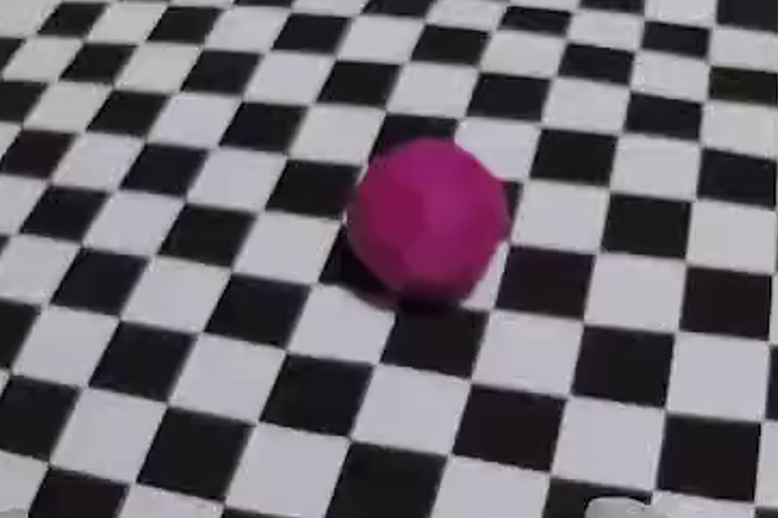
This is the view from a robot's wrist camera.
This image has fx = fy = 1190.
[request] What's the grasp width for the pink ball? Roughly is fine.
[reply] 3 centimetres.
